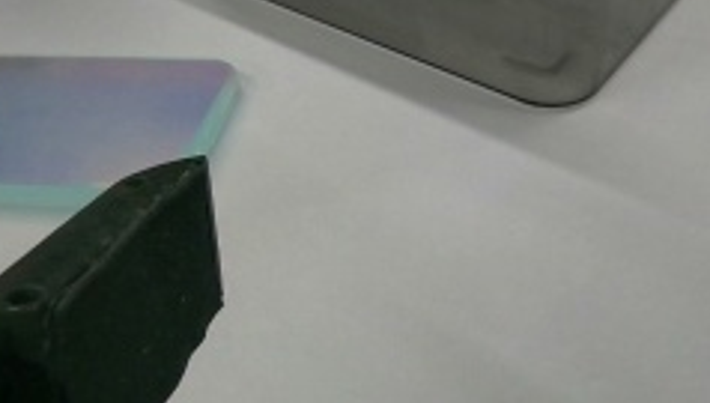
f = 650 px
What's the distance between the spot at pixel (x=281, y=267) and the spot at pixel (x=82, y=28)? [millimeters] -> Looks like 184 mm.
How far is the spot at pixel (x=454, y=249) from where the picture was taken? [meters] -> It's roughly 0.190 m from the lens.
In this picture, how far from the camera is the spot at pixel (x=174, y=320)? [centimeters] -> 8.9 cm from the camera.
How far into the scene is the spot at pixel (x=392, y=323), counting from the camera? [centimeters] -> The camera is 17.8 cm from the spot at pixel (x=392, y=323).
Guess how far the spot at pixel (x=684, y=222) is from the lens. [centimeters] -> It's about 18.1 cm away.
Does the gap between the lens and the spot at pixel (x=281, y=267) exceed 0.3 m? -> No
